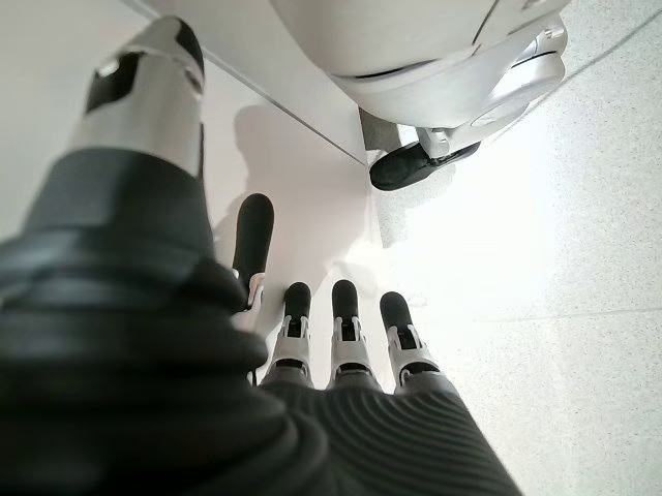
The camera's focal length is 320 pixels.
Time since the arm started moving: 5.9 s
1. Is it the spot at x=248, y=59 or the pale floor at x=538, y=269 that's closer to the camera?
spot at x=248, y=59
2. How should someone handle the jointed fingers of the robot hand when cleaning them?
Gently, without forcing the joints.
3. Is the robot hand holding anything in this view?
No, the hand does not appear to be holding anything.
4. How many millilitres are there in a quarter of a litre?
There are 250 millilitres in a quarter of a litre.
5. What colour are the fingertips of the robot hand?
The fingertips are black.
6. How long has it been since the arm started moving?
5.9 s
